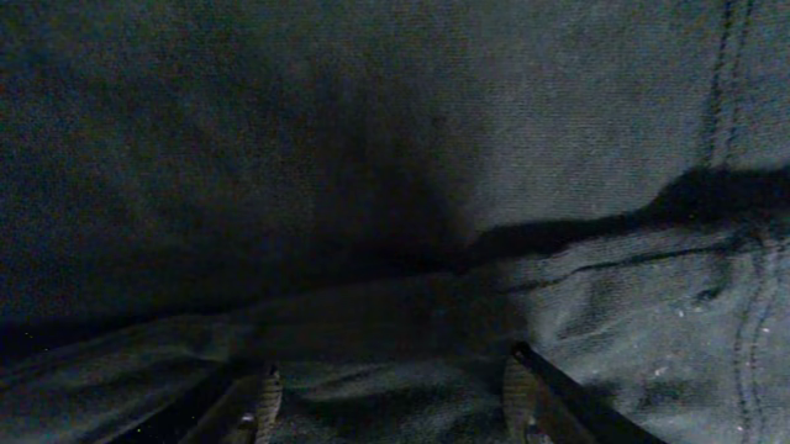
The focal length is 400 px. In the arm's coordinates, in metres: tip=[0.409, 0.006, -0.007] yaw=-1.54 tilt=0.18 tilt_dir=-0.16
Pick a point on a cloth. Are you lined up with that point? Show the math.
Cloth: pixel (372, 186)
Spot straight below the gripper: (390, 359)
Offset right in the picture ≈ -0.005 m
Offset up in the picture ≈ 0.043 m
Picture right, in the arm's axes = (cos(yaw), sin(yaw)) = (cos(-1.54), sin(-1.54)) = (0.031, -1.000)
Picture up, in the arm's axes = (-sin(yaw), cos(yaw)) = (1.000, 0.031)
Move = offset right × picture right + offset up × picture up = -0.005 × (0.031, -1.000) + 0.043 × (1.000, 0.031) = (0.043, 0.006) m
New position = tip + move = (0.409, 0.006) + (0.043, 0.006) = (0.452, 0.012) m
Distance to move = √(0.043² + 0.006²) = 0.043 m
Lined up (within 0.02 m)? 0.043 ≥ 0.02, so no
